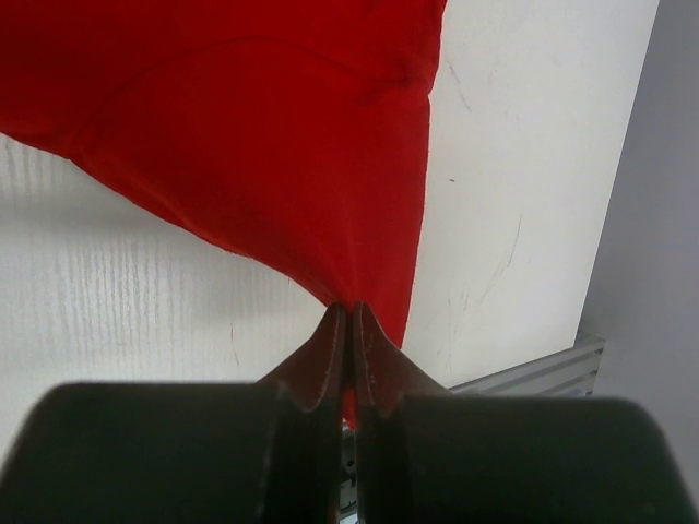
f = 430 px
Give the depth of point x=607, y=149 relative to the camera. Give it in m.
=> 0.403
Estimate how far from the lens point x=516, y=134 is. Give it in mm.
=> 332
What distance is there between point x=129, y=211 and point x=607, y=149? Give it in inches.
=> 16.3
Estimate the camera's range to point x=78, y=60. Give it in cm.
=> 17.4
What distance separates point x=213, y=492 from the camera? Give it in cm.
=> 2.9
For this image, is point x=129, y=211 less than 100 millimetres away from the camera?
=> no
